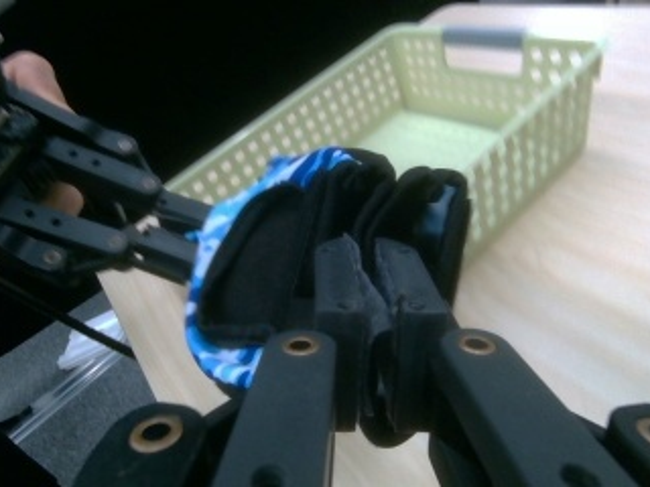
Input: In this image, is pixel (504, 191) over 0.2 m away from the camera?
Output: Yes.
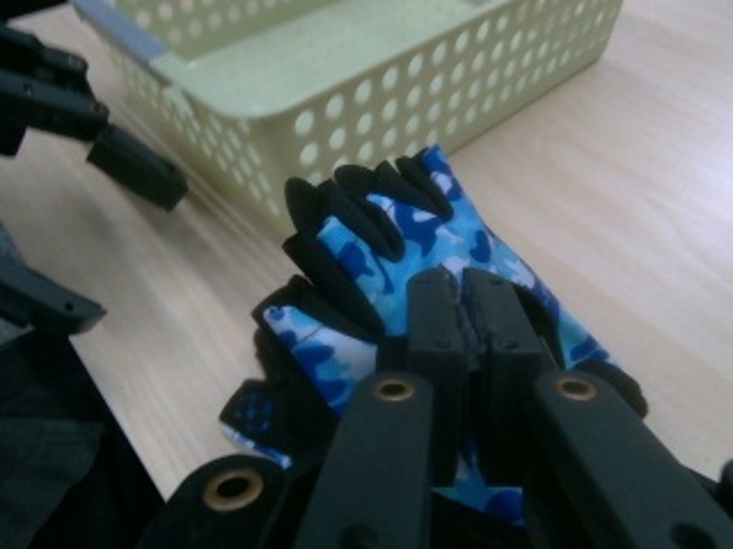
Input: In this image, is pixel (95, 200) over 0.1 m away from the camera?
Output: Yes.
